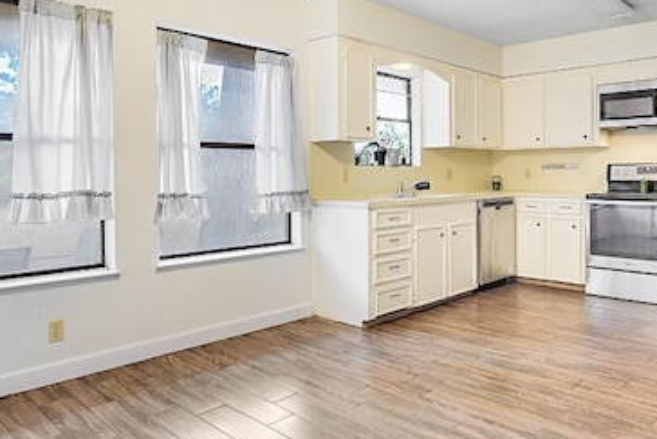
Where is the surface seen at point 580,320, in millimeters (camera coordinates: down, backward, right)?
(774, -4080, 1940)

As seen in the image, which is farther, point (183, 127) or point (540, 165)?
point (540, 165)

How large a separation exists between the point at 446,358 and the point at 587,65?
3.46 m

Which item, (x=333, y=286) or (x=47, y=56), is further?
(x=333, y=286)

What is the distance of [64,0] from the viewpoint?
317cm

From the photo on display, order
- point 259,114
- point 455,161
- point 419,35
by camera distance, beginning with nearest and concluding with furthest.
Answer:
1. point 259,114
2. point 419,35
3. point 455,161

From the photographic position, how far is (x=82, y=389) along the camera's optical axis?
3173mm

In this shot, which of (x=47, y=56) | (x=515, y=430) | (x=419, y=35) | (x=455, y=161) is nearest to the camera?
(x=515, y=430)

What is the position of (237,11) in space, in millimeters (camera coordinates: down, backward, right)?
(-1479, -3872, -634)

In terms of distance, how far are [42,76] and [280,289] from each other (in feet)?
6.91

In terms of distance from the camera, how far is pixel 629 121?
477cm

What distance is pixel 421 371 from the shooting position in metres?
3.20

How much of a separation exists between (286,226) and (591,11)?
3.14m

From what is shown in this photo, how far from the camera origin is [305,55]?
4313mm

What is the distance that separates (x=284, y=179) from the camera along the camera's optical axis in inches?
162

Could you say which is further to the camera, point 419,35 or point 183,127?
point 419,35

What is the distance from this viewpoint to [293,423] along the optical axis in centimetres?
262

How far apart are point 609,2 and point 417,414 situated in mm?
3463

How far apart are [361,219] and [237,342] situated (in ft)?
3.95

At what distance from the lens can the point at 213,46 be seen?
391 cm

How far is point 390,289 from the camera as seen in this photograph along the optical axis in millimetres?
4260

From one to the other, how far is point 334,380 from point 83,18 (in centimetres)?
247

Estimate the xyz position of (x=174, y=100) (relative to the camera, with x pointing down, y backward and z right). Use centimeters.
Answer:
(-77, -359, -97)
